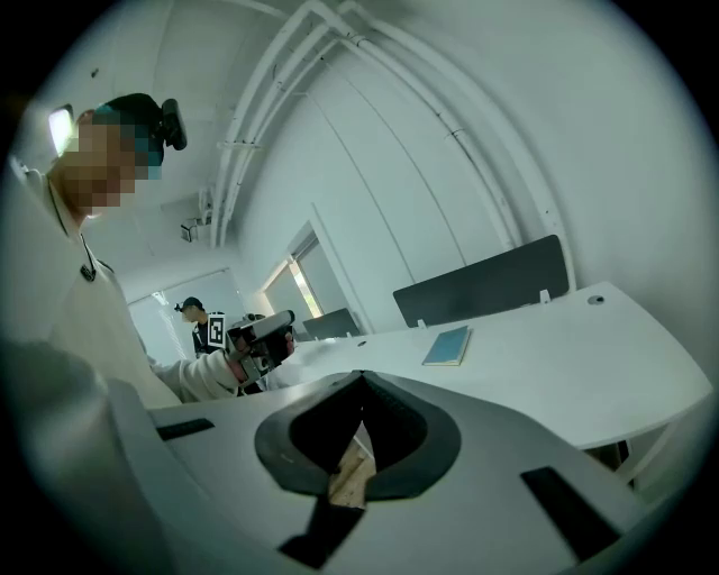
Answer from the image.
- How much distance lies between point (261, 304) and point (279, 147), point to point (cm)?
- 238.0 cm
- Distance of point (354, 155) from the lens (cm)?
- 91.8 cm
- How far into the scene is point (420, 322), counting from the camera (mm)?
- 888 mm
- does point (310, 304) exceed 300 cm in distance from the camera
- no
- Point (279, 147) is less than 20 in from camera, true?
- no
